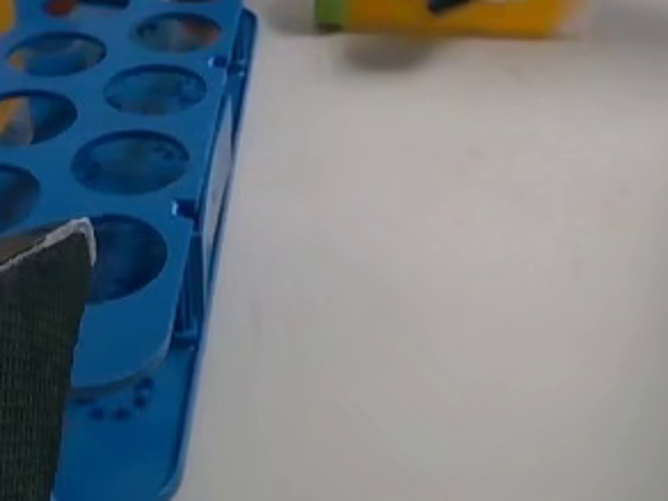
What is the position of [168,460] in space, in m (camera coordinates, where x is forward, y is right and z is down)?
(0.197, -0.036, 0.045)

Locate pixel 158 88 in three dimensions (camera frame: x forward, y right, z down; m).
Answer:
(0.252, -0.049, -0.046)

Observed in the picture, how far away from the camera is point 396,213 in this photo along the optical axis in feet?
0.902

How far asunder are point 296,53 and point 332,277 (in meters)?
0.133

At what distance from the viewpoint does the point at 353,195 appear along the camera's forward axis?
0.282m

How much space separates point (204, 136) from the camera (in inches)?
8.82

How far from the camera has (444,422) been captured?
0.213 metres

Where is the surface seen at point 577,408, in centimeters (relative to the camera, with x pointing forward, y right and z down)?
(21.7, 5.8, 3.7)

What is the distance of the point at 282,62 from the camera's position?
346 mm

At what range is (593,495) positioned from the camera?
19.9cm

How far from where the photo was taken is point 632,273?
257mm

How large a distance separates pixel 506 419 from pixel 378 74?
169 millimetres

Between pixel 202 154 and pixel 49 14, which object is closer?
pixel 202 154

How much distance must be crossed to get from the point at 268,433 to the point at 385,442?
0.086ft

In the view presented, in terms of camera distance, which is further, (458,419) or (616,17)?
(616,17)

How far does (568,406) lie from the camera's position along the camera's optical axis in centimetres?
21.8

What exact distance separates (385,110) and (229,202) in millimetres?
78

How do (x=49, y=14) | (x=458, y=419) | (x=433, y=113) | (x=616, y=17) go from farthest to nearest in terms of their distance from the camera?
(x=616, y=17)
(x=433, y=113)
(x=49, y=14)
(x=458, y=419)

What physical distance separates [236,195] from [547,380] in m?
0.111

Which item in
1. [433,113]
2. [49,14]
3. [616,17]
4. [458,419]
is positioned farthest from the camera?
[616,17]

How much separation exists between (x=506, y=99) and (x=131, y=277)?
0.185m

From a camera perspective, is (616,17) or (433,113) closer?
(433,113)

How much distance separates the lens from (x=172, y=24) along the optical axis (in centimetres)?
27.8
